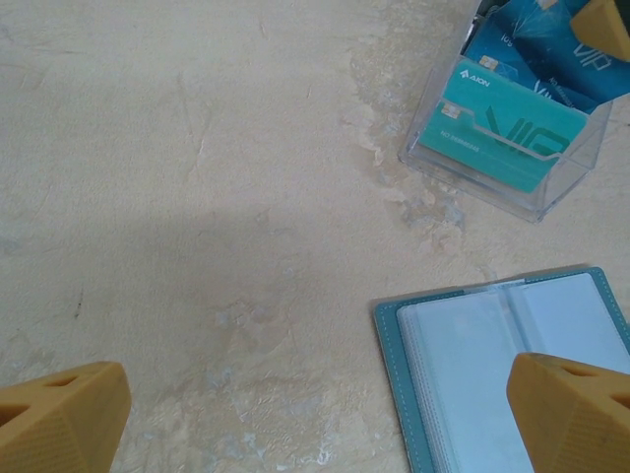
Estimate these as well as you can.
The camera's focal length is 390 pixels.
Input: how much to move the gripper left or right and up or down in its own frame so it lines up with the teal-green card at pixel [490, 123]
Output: Right 11.1 cm, up 2.9 cm
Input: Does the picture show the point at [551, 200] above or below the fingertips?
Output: Above
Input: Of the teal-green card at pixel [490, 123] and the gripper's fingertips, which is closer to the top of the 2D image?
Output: The teal-green card at pixel [490, 123]
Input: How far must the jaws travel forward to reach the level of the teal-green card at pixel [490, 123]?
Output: 17.9 cm
